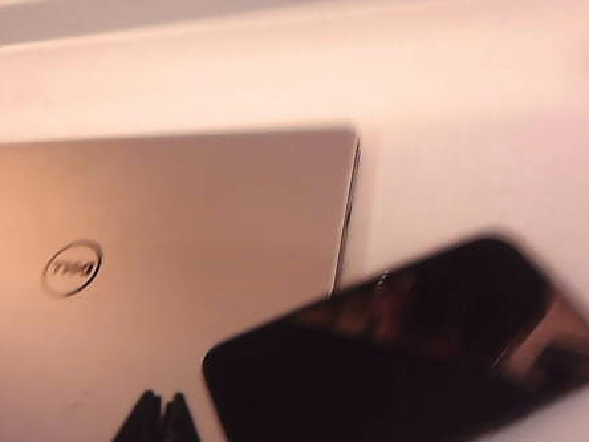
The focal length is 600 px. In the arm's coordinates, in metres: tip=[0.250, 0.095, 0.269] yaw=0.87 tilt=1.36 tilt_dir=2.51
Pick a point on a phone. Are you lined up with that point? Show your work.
Phone: at (407, 378)
Going straight down, the gripper lands: below the image
Gap right in the image ~ 0.038 m
Gap up in the image ~ 0.087 m
Image right, in the arm's axes = (cos(yaw), sin(yaw)) = (cos(0.87), sin(0.87)) = (0.645, 0.764)
Image up, in the arm's axes = (-sin(yaw), cos(yaw)) = (-0.764, 0.645)
Move = gap right * image right + gap up * image up = 0.038 * (0.645, 0.764) + 0.087 * (-0.764, 0.645) = (-0.042, 0.085) m
Goal = tip + move = (0.250, 0.095) + (-0.042, 0.085) = (0.208, 0.180) m
Distance to move = sqrt((-0.042)**2 + 0.085**2) = 0.095 m
Lined up (within 0.02 m)? 0.095 >= 0.02, so no
